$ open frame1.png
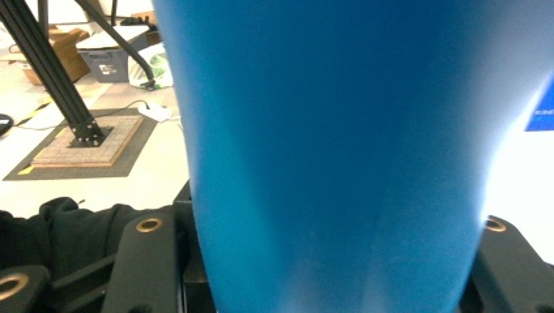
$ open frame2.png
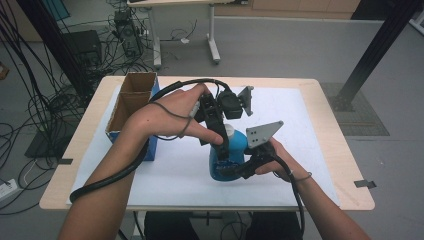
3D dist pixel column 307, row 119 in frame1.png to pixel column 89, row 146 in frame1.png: 1.89 meters
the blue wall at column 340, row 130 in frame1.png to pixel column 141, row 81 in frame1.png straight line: 2.51 meters
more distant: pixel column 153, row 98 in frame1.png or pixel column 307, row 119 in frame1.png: Pixel column 153, row 98 in frame1.png
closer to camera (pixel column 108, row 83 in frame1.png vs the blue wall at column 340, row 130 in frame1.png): The blue wall at column 340, row 130 in frame1.png
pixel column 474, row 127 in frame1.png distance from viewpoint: 0.04 meters
